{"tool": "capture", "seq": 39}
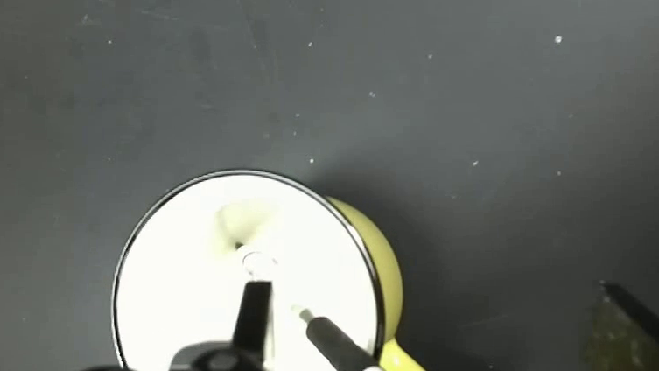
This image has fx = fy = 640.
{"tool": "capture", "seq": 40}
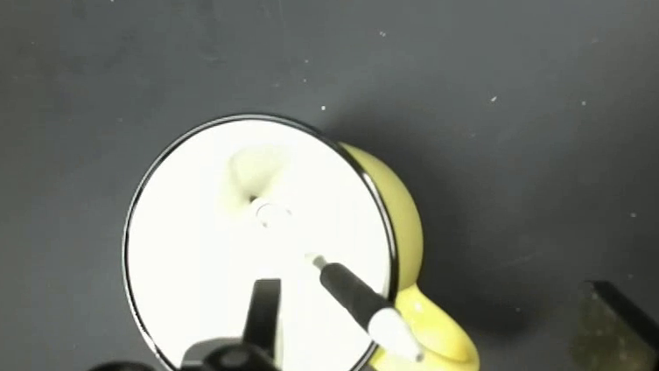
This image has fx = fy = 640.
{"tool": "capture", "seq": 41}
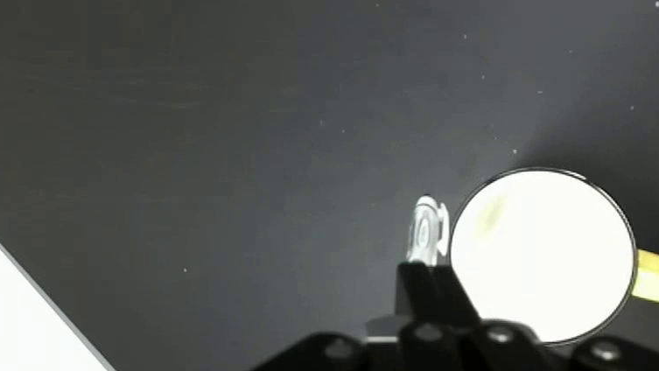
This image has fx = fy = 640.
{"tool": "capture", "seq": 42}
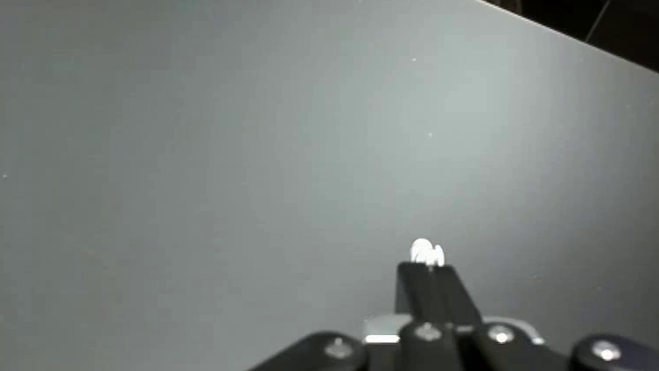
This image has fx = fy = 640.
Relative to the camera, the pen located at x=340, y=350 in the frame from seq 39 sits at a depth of 19.3 cm.
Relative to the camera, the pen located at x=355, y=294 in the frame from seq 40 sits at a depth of 18.8 cm.
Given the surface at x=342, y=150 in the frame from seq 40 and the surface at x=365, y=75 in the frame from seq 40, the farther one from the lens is the surface at x=365, y=75 in the frame from seq 40.
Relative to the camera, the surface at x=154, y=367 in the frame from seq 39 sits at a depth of 21.6 cm.
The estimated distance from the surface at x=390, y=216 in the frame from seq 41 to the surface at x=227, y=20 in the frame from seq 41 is 19.7 cm.
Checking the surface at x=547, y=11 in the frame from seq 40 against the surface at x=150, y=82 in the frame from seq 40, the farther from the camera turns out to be the surface at x=150, y=82 in the frame from seq 40.
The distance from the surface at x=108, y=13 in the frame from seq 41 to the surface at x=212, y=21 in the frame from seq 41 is 10.2 cm.
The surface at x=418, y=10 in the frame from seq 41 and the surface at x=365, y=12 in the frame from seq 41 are 3.8 cm apart.
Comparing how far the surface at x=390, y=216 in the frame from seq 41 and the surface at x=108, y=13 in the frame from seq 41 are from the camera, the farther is the surface at x=108, y=13 in the frame from seq 41.
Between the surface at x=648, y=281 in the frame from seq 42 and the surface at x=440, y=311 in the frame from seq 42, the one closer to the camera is the surface at x=440, y=311 in the frame from seq 42.
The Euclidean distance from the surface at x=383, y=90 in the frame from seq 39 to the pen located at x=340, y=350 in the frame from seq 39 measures 13.4 cm.
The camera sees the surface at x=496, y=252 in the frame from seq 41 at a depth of 41.5 cm.
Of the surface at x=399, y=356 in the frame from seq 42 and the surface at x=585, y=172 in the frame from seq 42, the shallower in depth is the surface at x=399, y=356 in the frame from seq 42.
